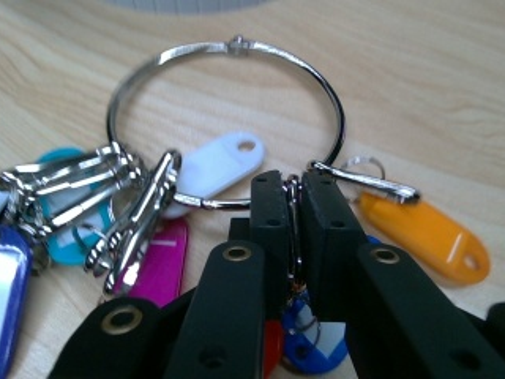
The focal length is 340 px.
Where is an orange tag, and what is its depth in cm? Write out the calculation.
Position in the image: (417, 226)
Endpoints: (370, 194), (486, 274)
Apparent size = √((486 − 370)² + (274 − 194)²) = 141 px
Real size ≈ 4.6 cm
Depth = focal length × real size / apparent size = 340 × 4.6 / 141 = 11.1 cm
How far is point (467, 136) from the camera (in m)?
0.143
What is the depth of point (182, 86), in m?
0.146
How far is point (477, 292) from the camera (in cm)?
11.4
